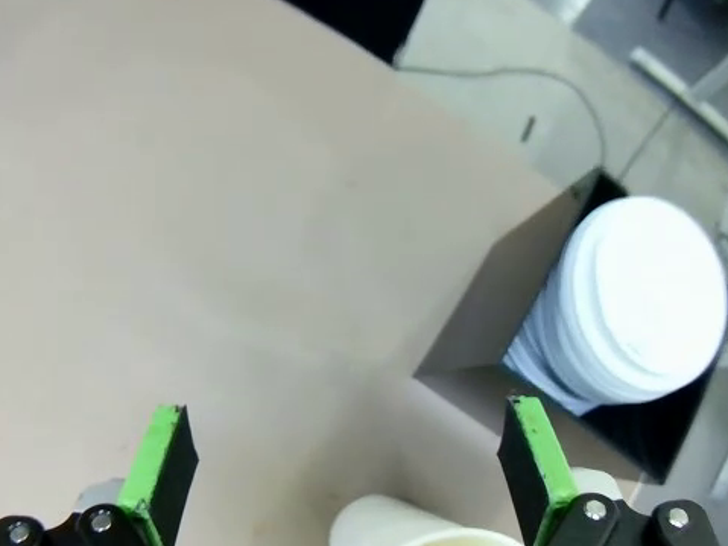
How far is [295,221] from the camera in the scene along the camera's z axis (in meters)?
0.368

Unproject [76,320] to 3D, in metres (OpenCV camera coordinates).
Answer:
(-0.188, 0.031, 0.331)

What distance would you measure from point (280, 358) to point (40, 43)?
12.46 inches

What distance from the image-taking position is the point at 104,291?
33.8cm

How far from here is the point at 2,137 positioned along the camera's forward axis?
1.138 feet

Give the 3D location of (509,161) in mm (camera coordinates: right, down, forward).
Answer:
(110, -83, 404)

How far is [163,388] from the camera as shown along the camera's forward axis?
0.332 meters

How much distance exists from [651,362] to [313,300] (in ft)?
0.701

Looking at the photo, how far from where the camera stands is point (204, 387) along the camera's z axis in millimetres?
336

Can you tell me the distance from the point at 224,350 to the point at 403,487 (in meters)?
0.146

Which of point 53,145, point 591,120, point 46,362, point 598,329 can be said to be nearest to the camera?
point 598,329

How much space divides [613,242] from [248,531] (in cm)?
27.0

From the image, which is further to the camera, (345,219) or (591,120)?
(591,120)

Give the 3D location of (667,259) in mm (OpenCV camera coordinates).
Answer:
(139, -6, 229)

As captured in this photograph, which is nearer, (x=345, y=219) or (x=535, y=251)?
(x=535, y=251)

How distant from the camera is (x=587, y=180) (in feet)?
0.835

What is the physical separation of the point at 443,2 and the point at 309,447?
4.978 feet

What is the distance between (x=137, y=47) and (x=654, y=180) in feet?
4.983

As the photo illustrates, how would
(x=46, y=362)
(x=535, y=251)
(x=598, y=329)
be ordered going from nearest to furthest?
1. (x=598, y=329)
2. (x=535, y=251)
3. (x=46, y=362)

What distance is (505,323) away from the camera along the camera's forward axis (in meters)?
0.247

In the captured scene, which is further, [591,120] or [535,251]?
[591,120]

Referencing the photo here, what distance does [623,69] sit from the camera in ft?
5.162

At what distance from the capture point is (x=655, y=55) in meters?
1.616
